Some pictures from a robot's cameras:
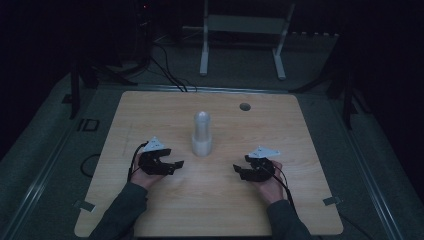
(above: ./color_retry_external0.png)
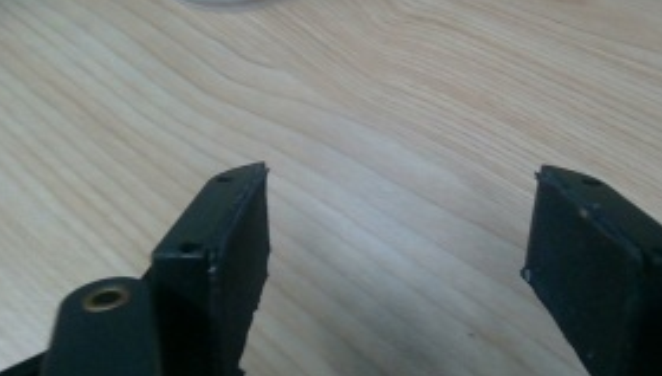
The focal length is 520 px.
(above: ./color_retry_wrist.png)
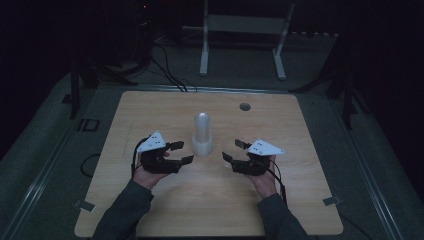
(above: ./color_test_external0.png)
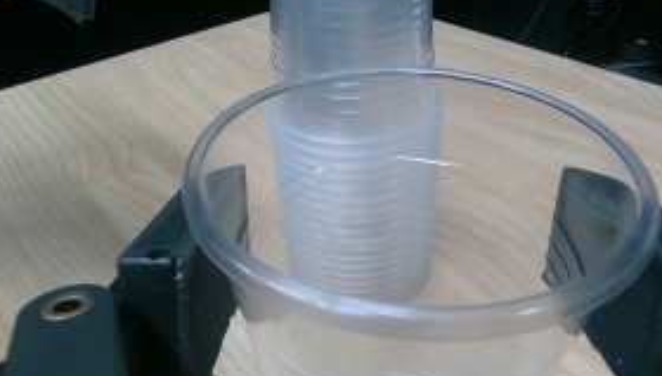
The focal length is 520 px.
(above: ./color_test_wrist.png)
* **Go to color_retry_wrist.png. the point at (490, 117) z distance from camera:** 156 mm
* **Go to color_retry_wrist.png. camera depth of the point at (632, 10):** 176 mm
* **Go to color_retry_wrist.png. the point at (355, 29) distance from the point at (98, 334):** 145 mm
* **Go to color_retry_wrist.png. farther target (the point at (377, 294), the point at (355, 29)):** The point at (355, 29)
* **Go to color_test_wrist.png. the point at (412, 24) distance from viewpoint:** 166 mm
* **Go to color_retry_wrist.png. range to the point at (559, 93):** 159 mm
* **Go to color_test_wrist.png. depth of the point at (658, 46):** 1604 mm
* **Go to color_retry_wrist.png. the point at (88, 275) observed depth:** 138 mm
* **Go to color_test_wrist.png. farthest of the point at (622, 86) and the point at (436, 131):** The point at (622, 86)
